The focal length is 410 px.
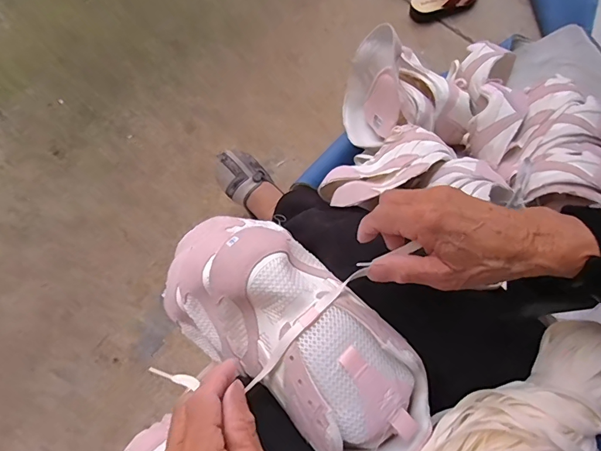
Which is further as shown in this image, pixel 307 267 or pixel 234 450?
pixel 307 267

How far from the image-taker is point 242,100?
0.991 m

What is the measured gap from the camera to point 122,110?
97.9 cm

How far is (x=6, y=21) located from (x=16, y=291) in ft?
2.495

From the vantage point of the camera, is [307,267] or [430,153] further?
[430,153]

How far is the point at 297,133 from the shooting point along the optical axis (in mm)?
949

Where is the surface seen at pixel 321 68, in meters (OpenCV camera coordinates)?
(0.055, -0.402, 1.036)

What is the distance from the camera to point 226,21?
3.609 feet

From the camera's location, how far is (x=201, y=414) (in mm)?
267

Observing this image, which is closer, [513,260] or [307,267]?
[513,260]

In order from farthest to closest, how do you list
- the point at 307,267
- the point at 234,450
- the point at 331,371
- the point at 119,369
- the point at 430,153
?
the point at 119,369
the point at 430,153
the point at 307,267
the point at 331,371
the point at 234,450

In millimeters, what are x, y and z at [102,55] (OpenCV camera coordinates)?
(-498, -433, 1073)

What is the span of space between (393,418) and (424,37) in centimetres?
106.2

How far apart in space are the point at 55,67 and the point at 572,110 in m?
1.148

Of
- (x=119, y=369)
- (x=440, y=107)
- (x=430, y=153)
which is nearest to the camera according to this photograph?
(x=430, y=153)

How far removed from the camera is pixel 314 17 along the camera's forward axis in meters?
1.115

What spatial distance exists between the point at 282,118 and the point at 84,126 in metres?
0.444

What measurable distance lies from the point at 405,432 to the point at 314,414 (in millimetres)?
74

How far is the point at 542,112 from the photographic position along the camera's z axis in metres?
0.632

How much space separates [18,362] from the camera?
0.779m

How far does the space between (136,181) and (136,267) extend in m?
0.192

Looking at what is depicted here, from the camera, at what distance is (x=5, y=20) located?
3.718 feet

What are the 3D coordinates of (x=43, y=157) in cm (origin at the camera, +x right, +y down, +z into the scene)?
(-55.4, -15.1, 94.4)
